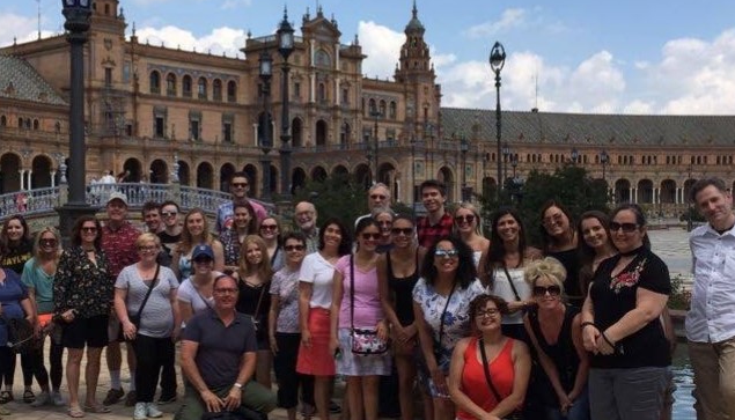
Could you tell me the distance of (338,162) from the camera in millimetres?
79621

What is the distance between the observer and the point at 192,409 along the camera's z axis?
24.5ft

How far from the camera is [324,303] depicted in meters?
7.64

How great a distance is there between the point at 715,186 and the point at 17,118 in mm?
67535

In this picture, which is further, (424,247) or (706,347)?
(424,247)

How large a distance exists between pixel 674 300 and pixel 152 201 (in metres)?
8.47

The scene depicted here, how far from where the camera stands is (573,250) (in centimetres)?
681

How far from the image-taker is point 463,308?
22.3 feet

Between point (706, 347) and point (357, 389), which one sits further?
point (357, 389)

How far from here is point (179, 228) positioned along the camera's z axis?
991 cm

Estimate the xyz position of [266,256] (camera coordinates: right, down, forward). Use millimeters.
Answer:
(-904, 415, 8359)

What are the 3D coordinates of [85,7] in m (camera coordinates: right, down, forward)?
(-3.83, -2.75, 12.49)

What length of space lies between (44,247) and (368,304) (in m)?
3.67

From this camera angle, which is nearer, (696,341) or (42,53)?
(696,341)

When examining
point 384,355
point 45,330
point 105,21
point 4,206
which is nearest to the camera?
point 384,355

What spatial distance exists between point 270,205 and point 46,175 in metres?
44.4

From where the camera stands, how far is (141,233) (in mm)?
8730

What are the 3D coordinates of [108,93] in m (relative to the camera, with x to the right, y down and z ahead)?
(-20.88, -9.42, 74.23)

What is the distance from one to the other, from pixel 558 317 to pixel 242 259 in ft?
10.2

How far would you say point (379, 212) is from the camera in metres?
8.00

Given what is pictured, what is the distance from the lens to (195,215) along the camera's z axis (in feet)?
29.2

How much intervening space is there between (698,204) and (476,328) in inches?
65.3

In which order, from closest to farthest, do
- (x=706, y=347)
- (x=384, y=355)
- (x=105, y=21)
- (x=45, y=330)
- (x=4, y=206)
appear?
1. (x=706, y=347)
2. (x=384, y=355)
3. (x=45, y=330)
4. (x=4, y=206)
5. (x=105, y=21)
